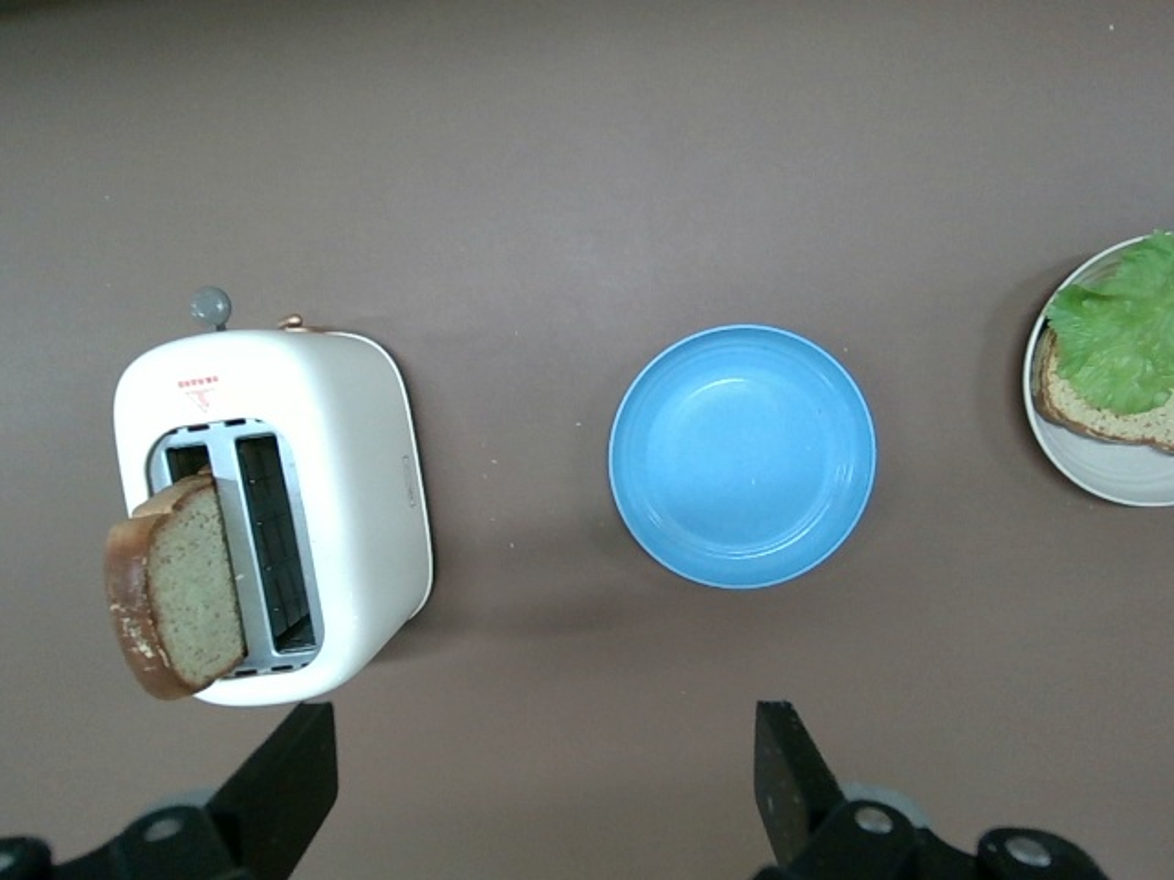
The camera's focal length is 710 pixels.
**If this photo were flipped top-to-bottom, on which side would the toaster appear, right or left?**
left

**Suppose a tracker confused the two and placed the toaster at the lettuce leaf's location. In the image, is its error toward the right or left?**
right

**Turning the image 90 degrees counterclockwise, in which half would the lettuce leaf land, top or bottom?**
top

